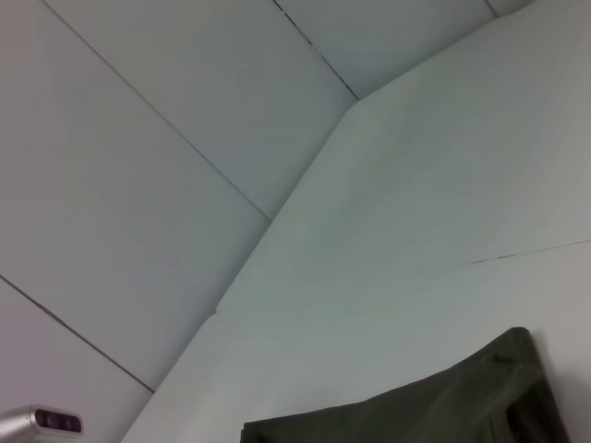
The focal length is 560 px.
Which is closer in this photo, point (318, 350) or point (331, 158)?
point (318, 350)

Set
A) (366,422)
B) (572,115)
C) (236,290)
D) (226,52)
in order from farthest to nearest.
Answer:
1. (226,52)
2. (236,290)
3. (572,115)
4. (366,422)

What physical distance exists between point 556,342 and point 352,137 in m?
0.75

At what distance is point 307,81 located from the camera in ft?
3.99

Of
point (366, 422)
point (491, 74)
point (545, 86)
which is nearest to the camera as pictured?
point (366, 422)

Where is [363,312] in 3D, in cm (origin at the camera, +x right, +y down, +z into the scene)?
(6.7, 9.4, 60.0)

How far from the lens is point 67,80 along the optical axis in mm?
933

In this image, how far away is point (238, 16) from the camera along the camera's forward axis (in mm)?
1138

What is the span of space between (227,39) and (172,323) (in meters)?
0.56

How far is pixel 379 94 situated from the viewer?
116.4 centimetres

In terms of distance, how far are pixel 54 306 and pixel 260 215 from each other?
0.41 metres

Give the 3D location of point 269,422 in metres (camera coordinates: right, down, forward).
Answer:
(-0.032, 0.200, 0.569)

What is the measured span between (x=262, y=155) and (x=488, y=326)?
76.0 cm

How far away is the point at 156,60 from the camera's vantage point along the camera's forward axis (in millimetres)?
1027

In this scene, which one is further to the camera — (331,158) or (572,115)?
(331,158)

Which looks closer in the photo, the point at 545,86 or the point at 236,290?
the point at 545,86

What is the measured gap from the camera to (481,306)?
46.6 cm

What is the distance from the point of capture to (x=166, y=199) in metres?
1.01

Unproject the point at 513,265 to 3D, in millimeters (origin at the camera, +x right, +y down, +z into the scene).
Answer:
(179, 34, 474)

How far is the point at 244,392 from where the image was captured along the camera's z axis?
26.73 inches

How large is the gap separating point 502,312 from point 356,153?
1.949 feet

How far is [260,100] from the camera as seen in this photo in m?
1.15

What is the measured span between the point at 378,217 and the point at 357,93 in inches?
22.87
